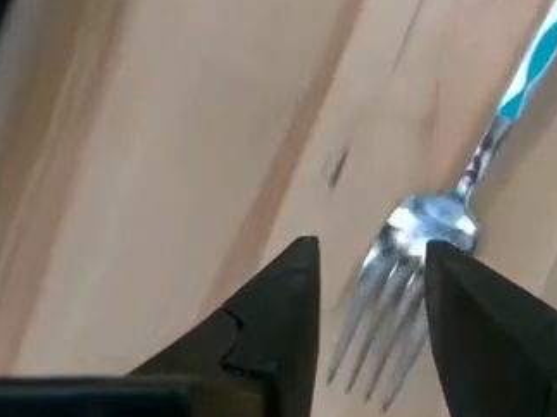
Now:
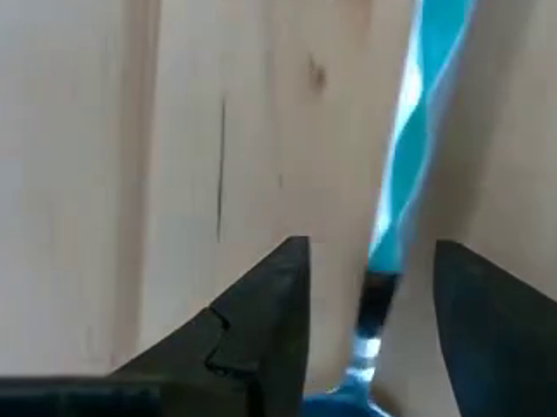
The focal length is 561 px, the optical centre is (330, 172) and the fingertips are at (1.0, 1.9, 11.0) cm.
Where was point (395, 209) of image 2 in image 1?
[526, 82]
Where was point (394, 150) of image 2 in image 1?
[534, 46]
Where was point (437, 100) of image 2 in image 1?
out of view
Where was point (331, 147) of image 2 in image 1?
[487, 38]
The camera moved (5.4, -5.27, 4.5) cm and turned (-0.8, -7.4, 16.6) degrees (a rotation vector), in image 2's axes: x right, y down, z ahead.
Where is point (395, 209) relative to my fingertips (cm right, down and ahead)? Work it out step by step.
Match in image 1: (526, 82)
Lens distortion: small
Corrected for the turn = (526, 82) rotated by (0.8, 7.4, -16.6) degrees = (573, 3)
Parallax in y = 3 − 209 = -206 px
Pixels from centre = 3 − 172 = -169 px
Depth = (focal length × move down − pixels from centre × move ahead) / parallax = (561 × (-5.27) − (-169) × 4.5) / (-206) = (-2956.47 − (-760.5)) / (-206) = -2195.97 / (-206) = 10.7 cm
Right of the camera = (x − centre x) × depth / focal length = (395 − 330) × 10.7 / 561 = 1.2 cm
Down from the camera = (y − centre y) × depth / focal length = (209 − 172) × 10.7 / 561 = 0.7 cm
From the fingertips = (right, down, depth) − fingertips = (1.2, 0.7, 10.7) − (1.0, 1.9, 11.0) = (0.2, -1.2, -0.3) cm
Would closing now pinch that exact spot? maybe
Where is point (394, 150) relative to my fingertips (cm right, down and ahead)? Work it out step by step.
Match in image 1: (534, 46)
Lens distortion: small
Corrected for the turn = (534, 46) rotated by (0.8, 7.4, -16.6) degrees = (571, -36)
Parallax in y = -36 − 150 = -186 px
Pixels from centre = -36 − 172 = -208 px
Depth = (focal length × move down − pixels from centre × move ahead) / parallax = (561 × (-5.27) − (-208) × 4.5) / (-186) = (-2956.47 − (-936)) / (-186) = -2020.47 / (-186) = 10.9 cm
Right of the camera = (x − centre x) × depth / focal length = (394 − 330) × 10.9 / 561 = 1.2 cm
Down from the camera = (y − centre y) × depth / focal length = (150 − 172) × 10.9 / 561 = -0.4 cm
From the fingertips = (right, down, depth) − fingertips = (1.2, -0.4, 10.9) − (1.0, 1.9, 11.0) = (0.2, -2.3, -0.1) cm
Would closing now pinch that exact spot? no
